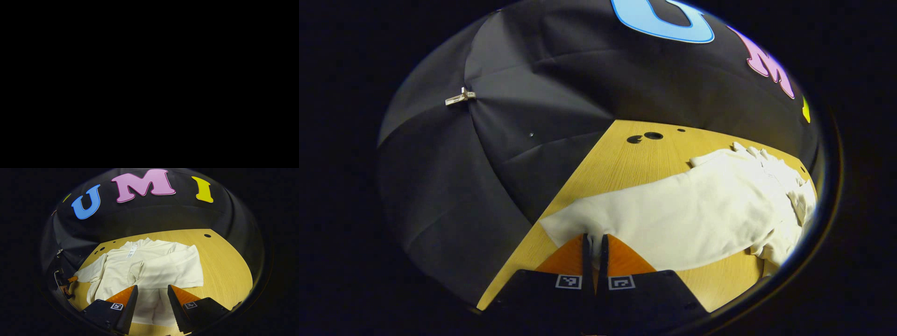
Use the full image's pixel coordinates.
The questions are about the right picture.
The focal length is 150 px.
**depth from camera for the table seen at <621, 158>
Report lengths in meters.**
0.298 meters

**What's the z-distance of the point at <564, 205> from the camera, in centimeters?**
20.5 centimeters

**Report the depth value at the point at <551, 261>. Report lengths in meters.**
0.087 meters

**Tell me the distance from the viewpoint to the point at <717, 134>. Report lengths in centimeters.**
37.7 centimeters

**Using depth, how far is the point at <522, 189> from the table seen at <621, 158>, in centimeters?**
37.9 centimeters

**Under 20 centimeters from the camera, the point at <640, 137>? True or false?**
False

